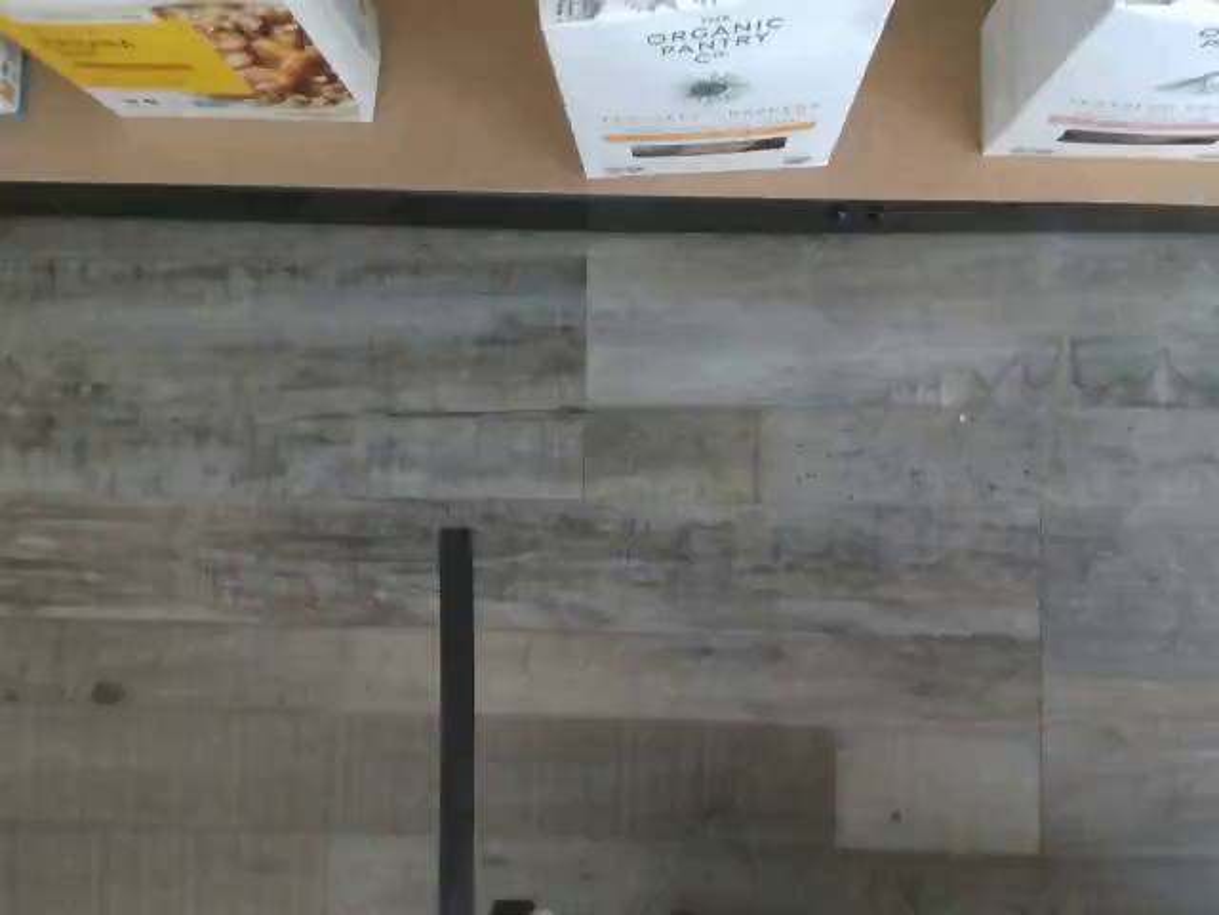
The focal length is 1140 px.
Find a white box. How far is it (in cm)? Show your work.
Pixel: (679, 86)
Opposite edges: (560, 88), (858, 88)
Apparent size = 858 - 560 = 298 px
Physical size: about 12.0 cm
Depth = focal length * physical size / apparent size = 1140 * 12.0 / 298 = 45.9 cm
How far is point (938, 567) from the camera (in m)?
0.624
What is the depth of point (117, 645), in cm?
65.1
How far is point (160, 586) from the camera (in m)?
0.650
